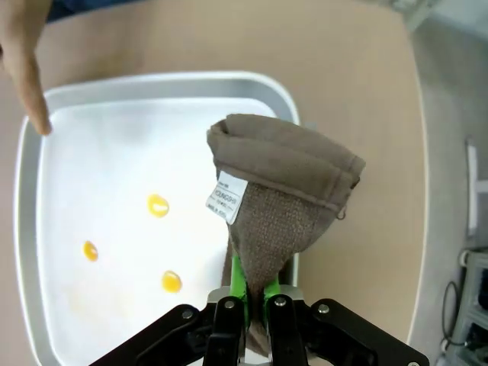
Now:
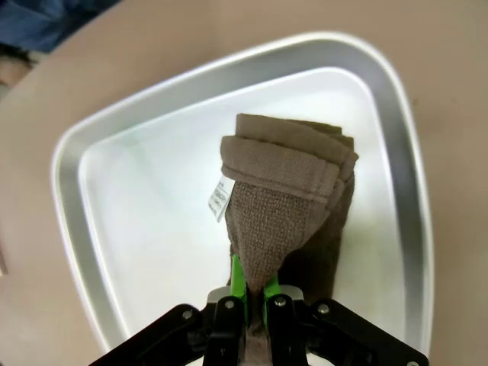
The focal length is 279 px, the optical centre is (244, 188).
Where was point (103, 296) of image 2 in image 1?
[31, 237]
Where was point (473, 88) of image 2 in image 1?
[367, 140]
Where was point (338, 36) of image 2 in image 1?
[267, 80]
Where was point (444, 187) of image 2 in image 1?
hidden
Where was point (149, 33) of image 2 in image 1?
[136, 36]
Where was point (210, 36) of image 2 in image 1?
[179, 54]
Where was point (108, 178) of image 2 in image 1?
[66, 138]
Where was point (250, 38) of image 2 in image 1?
[207, 64]
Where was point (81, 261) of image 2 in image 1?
[23, 201]
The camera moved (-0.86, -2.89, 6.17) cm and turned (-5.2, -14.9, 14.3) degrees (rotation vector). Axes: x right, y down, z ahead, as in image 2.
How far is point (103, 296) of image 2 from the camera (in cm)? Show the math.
Same point in image 1: (31, 237)
Lens distortion: too large to triangulate
Estimated depth ≈ 24.0 cm
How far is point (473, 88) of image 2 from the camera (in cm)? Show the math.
Same point in image 1: (367, 140)
Lens distortion: too large to triangulate
Estimated depth ≈ 14.2 cm
